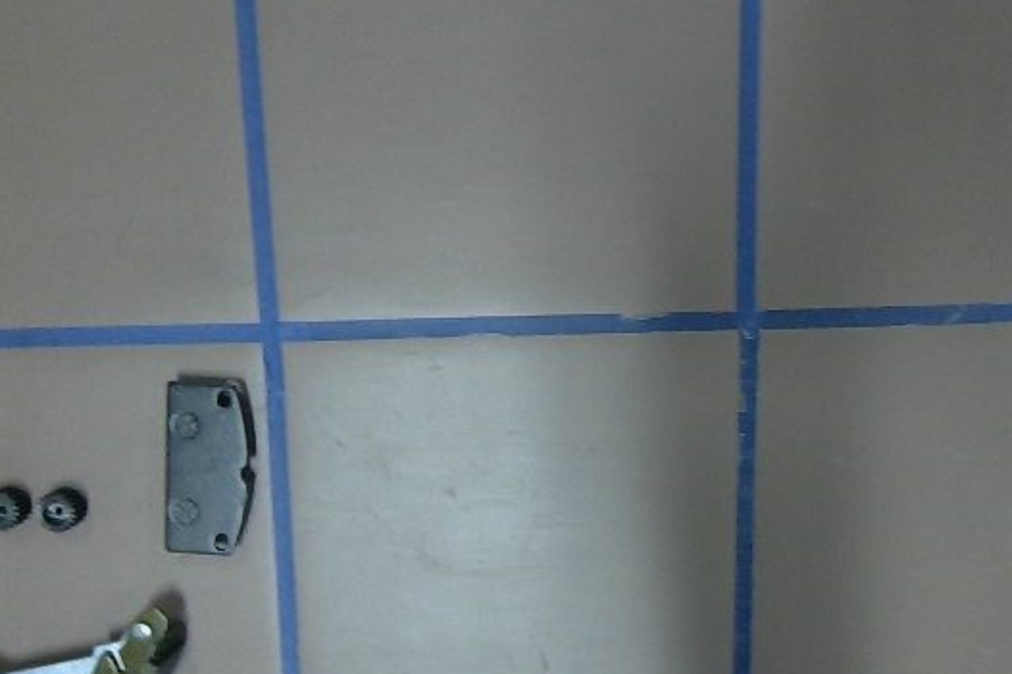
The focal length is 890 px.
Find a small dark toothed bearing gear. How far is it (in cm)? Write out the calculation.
Pixel: (64, 509)
Edges: (40, 520), (85, 497)
Apparent size = sqrt((85 - 40)^2 + (520 - 497)^2) = 51 px
Actual size ≈ 2.5 cm
Distance = focal length * actual size / apparent size = 890 * 2.5 / 51 = 43.6 cm
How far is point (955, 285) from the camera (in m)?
0.443
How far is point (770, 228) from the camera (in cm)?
43.9
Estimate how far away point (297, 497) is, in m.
0.463
